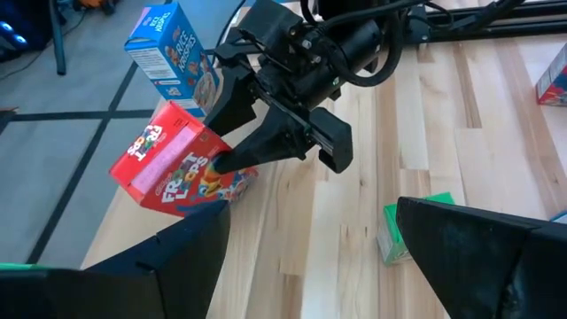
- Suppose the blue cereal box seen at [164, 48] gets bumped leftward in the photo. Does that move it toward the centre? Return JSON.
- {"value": "no"}
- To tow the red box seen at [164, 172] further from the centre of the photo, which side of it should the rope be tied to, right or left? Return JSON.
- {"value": "left"}
